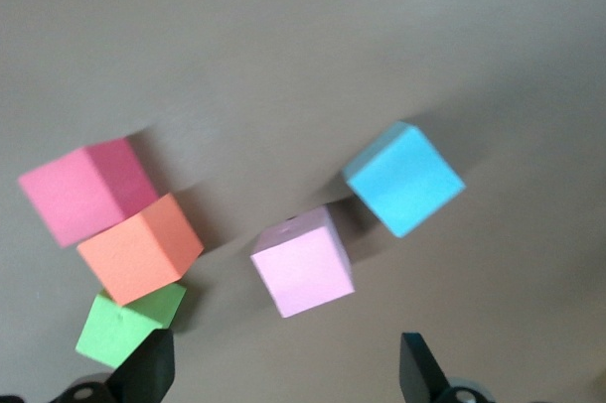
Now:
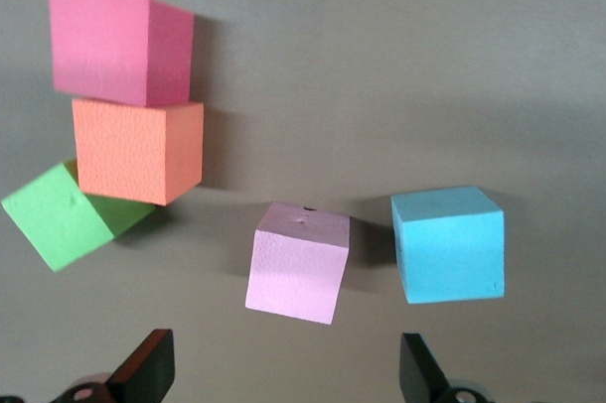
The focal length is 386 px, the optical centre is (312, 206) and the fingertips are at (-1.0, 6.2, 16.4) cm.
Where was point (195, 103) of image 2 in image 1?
[162, 196]
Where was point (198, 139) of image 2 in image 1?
[180, 219]
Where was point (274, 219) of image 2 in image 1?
[266, 240]
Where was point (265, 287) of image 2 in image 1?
[287, 293]
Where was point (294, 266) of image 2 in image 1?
[295, 264]
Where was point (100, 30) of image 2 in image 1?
[66, 188]
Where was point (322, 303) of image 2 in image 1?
[335, 278]
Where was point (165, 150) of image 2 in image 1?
[156, 239]
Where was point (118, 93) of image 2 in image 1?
[102, 222]
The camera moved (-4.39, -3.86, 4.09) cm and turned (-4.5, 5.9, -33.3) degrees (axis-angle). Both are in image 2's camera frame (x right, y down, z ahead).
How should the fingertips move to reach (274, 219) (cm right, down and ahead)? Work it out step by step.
Same point in image 1: (266, 240)
Lens distortion: small
Without the rotation = (266, 240) rotated by (4.5, -5.9, 33.3) degrees = (225, 169)
Disparity in y = 169 - 219 = -50 px
Pixels from centre = 169 - 206 = -37 px
Depth = (focal length · move down - pixels from centre · move ahead) / disparity = (386 · (-3.86) - (-37) · 4.09) / (-50) = (-1489.96 - (-151.33)) / (-50) = -1338.63 / (-50) = 26.8 cm
Right of the camera = (x - centre x) · depth / focal length = (274 - 312) · 26.8 / 386 = -2.6 cm
Down from the camera = (y - centre y) · depth / focal length = (219 - 206) · 26.8 / 386 = 0.9 cm
From the fingertips = (right, down, depth) - fingertips = (-2.6, 0.9, 26.8) - (-1.0, 6.2, 16.4) = (-1.6, -5.3, 10.4) cm
Between the fingers? no
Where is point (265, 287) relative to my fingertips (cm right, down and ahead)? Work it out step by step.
Same point in image 1: (287, 293)
Lens distortion: small
Without the rotation = (287, 293) rotated by (4.5, -5.9, 33.3) degrees = (214, 225)
Disparity in y = 225 - 287 = -62 px
Pixels from centre = 225 - 206 = 19 px
Depth = (focal length · move down - pixels from centre · move ahead) / disparity = (386 · (-3.86) - 19 · 4.09) / (-62) = (-1489.96 - 77.71) / (-62) = -1567.67 / (-62) = 25.3 cm
Right of the camera = (x - centre x) · depth / focal length = (265 - 312) · 25.3 / 386 = -3.1 cm
Down from the camera = (y - centre y) · depth / focal length = (287 - 206) · 25.3 / 386 = 5.3 cm
From the fingertips = (right, down, depth) - fingertips = (-3.1, 5.3, 25.3) - (-1.0, 6.2, 16.4) = (-2.1, -0.9, 8.9) cm
Between the fingers? no
